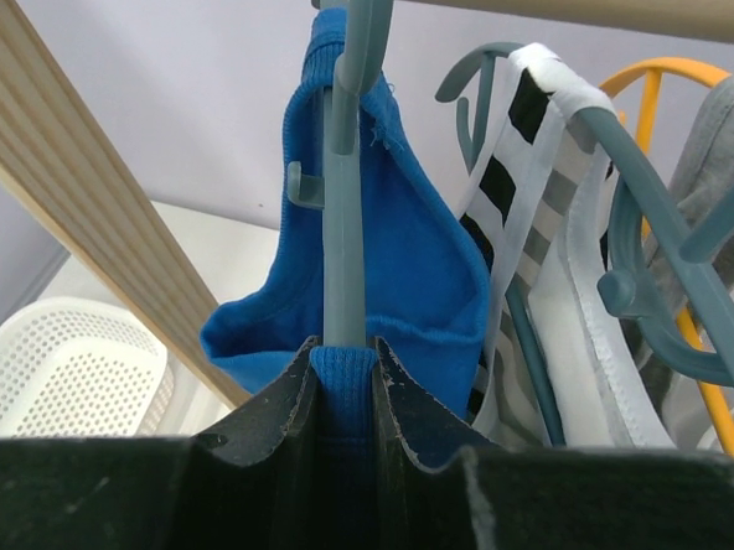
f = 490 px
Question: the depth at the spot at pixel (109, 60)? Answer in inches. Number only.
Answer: 23.0

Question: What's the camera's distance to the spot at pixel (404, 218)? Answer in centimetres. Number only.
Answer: 18.0

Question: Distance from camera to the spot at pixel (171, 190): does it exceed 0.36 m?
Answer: yes

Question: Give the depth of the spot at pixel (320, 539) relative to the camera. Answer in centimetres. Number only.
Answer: 9.9

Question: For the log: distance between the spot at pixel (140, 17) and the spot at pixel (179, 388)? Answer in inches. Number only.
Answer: 17.4

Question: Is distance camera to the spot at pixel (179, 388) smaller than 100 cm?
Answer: yes

